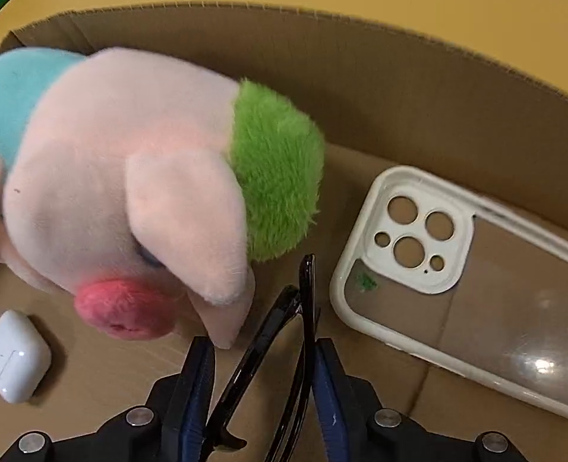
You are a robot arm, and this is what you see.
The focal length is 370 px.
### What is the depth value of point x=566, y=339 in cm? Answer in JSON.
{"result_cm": 12.7}

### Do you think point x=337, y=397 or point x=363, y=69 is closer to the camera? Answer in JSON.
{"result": "point x=337, y=397"}

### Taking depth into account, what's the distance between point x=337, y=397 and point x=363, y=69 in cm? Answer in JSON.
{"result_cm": 11.0}

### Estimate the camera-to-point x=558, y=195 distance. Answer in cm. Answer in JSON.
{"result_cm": 13.0}

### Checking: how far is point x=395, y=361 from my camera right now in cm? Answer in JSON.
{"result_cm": 14.0}

